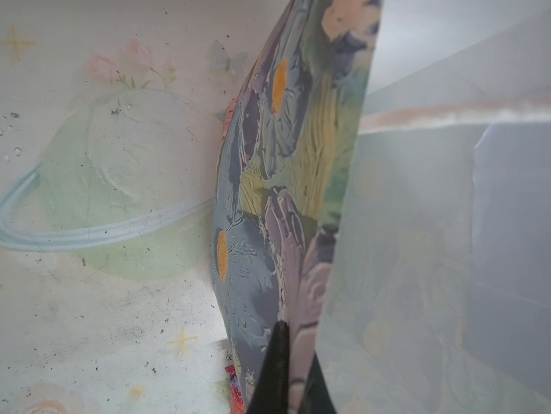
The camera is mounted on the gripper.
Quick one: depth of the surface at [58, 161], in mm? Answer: 260 millimeters.
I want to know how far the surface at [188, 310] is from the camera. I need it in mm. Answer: 306 millimeters.
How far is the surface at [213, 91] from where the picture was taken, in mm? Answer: 290 millimeters.
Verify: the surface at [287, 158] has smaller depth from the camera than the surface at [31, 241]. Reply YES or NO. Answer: YES.
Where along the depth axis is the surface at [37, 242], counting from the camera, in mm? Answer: 263 millimeters.
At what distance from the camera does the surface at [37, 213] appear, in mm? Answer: 261 millimeters.
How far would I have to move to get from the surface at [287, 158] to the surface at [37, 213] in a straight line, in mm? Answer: 289 millimeters.
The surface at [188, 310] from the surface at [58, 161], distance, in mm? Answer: 194 millimeters.
